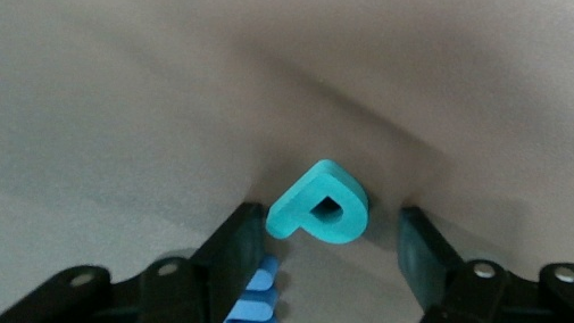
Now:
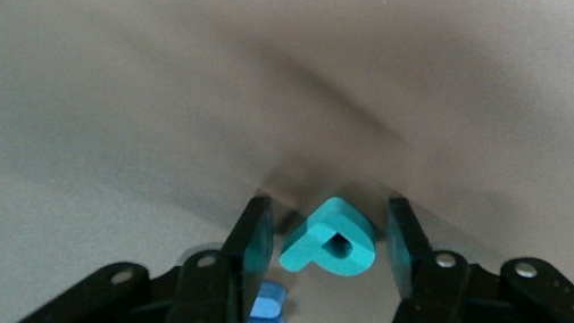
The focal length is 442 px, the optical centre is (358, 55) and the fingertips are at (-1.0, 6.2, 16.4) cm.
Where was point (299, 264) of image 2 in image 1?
[287, 230]
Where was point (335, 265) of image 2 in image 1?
[326, 232]
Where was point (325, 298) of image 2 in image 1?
[317, 268]
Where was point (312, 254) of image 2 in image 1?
[300, 219]
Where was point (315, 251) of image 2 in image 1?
[303, 217]
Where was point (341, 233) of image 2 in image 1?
[331, 197]
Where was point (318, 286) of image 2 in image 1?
[309, 255]
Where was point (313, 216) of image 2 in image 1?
[302, 179]
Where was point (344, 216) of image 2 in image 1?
[335, 178]
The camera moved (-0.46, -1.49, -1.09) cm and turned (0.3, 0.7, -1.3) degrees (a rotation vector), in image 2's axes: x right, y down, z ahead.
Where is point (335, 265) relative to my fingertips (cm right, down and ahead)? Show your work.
In image 1: (326, 232)
Lens distortion: small
Without the rotation = (326, 232) rotated by (-0.3, -0.7, 1.3) degrees = (316, 234)
Parallax in y = 234 - 265 = -31 px
Pixels from centre = 234 - 55 = 179 px
Depth = (focal length · move down - pixels from centre · move ahead) / parallax = (442 · (-1.49) - 179 · (-1.09)) / (-31) = (-658.58 - (-195.11)) / (-31) = -463.47 / (-31) = 15.0 cm
Right of the camera = (x - centre x) · depth / focal length = (335 - 358) · 15.0 / 442 = -0.8 cm
Down from the camera = (y - centre y) · depth / focal length = (265 - 55) · 15.0 / 442 = 7.1 cm
From the fingertips = (right, down, depth) - fingertips = (-0.8, 7.1, 15.0) - (-1.0, 6.2, 16.4) = (0.2, 0.9, -1.4) cm
Is that point where the fingertips would close? yes
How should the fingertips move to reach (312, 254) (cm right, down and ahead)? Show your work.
In image 1: (300, 219)
Lens distortion: small
Without the rotation = (300, 219) rotated by (-0.3, -0.7, 1.3) degrees = (291, 220)
Parallax in y = 220 - 254 = -34 px
Pixels from centre = 220 - 55 = 165 px
Depth = (focal length · move down - pixels from centre · move ahead) / parallax = (442 · (-1.49) - 165 · (-1.09)) / (-34) = (-658.58 - (-179.85)) / (-34) = -478.73 / (-34) = 14.1 cm
Right of the camera = (x - centre x) · depth / focal length = (312 - 358) · 14.1 / 442 = -1.5 cm
Down from the camera = (y - centre y) · depth / focal length = (254 - 55) · 14.1 / 442 = 6.3 cm
From the fingertips = (right, down, depth) - fingertips = (-1.5, 6.3, 14.1) - (-1.0, 6.2, 16.4) = (-0.5, 0.1, -2.3) cm
Is that point where the fingertips would close? yes
